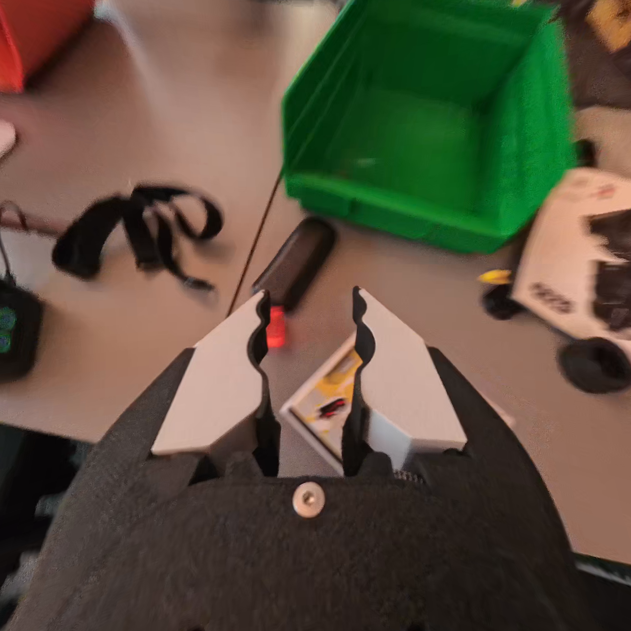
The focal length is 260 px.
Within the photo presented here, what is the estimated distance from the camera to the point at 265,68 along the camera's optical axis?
389 millimetres

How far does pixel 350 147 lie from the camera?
32.5cm

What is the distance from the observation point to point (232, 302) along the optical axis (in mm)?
236

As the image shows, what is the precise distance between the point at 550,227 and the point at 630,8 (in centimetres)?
30.9

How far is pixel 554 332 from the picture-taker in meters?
0.237

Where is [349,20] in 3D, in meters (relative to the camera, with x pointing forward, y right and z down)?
(0.273, 0.035, -0.304)

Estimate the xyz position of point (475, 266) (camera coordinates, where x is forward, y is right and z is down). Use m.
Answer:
(0.265, 0.159, -0.049)

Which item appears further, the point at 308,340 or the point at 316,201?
the point at 316,201

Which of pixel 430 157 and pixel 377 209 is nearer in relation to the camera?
pixel 377 209

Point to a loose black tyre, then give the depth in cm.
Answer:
(595, 367), 20.3 cm

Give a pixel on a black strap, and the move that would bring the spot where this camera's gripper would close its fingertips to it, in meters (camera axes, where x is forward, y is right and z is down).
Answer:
[136, 228], offset (0.087, -0.162, -0.064)

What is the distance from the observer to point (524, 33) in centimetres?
29.8

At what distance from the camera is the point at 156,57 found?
0.391 metres

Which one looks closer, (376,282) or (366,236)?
(376,282)

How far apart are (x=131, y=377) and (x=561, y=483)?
1.070 ft

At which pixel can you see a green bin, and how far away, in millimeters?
(427, 136), 339 millimeters

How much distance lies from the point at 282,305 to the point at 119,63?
46.0cm

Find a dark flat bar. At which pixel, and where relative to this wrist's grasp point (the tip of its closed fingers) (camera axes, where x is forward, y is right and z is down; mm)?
(297, 259), offset (87, -17, -36)

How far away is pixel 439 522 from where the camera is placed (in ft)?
0.154

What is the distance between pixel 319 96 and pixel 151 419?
301 millimetres

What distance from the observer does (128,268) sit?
0.807ft
